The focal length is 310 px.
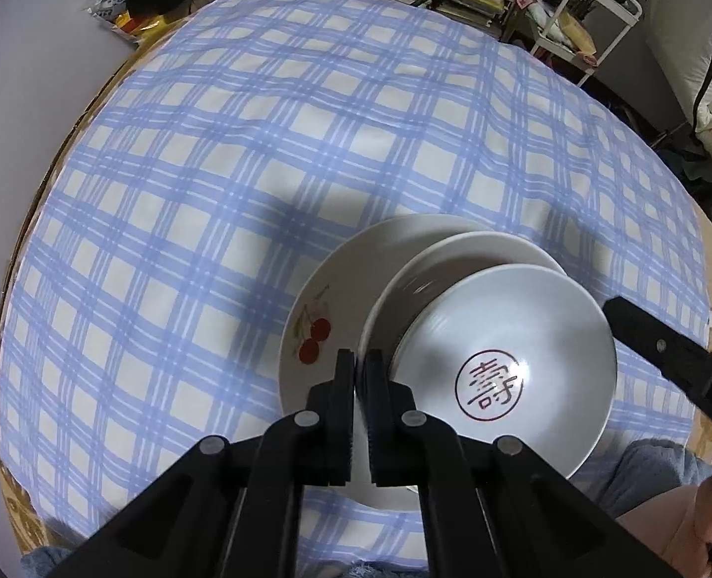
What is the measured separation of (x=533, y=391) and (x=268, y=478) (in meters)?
0.138

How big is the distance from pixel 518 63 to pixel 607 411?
38.1 centimetres

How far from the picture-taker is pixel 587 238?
0.719 feet

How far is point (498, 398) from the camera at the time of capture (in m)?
0.138

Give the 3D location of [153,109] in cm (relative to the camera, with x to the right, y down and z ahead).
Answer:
(-20.0, -17.4, 21.3)

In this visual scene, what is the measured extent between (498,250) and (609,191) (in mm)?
248

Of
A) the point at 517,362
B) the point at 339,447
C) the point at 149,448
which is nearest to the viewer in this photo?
the point at 339,447

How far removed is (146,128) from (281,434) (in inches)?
11.45

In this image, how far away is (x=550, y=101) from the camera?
0.255 metres

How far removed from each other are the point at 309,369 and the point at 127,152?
0.835 feet

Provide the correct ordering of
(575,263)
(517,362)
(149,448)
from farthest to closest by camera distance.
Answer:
(575,263) > (149,448) > (517,362)

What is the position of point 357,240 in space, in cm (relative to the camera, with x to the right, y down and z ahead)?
(0.1, -2.8, 17.7)

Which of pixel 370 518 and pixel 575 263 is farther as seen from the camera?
pixel 575 263

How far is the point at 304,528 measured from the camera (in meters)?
0.168

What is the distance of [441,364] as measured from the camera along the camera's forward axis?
5.13 inches

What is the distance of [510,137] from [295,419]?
0.928 feet

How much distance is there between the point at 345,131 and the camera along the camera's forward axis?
0.215 meters

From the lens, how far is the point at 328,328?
0.563ft

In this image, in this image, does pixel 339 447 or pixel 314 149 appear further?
pixel 314 149

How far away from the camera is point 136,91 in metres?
0.226

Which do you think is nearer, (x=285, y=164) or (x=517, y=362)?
(x=517, y=362)

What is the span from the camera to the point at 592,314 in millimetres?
118

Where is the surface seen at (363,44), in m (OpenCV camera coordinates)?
(0.006, -0.254, 0.245)
